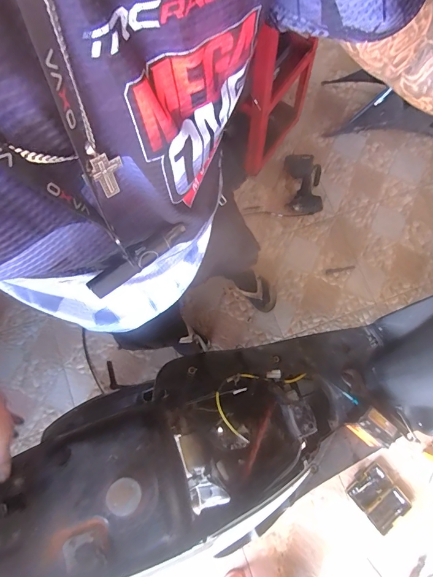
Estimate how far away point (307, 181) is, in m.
1.453
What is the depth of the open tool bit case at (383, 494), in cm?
127.7
